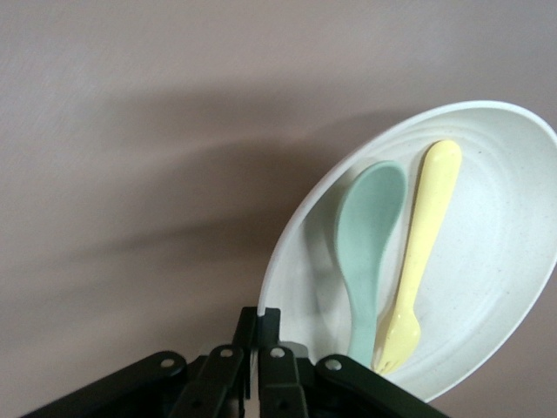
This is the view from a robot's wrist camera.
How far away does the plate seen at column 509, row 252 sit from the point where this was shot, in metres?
0.207 m
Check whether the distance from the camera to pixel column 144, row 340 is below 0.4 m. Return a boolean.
true
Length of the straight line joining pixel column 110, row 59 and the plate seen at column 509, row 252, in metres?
0.266 m
